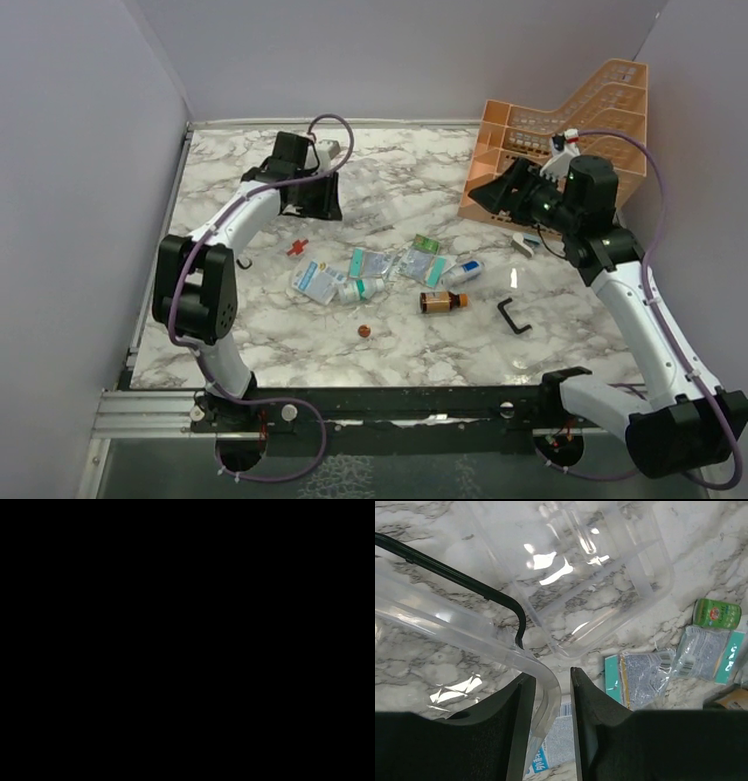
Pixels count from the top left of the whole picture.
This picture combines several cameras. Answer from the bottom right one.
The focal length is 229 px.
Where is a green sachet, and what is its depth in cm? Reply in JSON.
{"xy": [718, 613], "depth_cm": 27.9}
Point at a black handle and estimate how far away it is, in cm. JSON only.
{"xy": [463, 577], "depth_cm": 19.8}
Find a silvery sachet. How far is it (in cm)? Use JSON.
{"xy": [710, 654], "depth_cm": 30.1}
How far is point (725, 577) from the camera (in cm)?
29.7
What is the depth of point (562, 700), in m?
0.267
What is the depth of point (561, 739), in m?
0.259
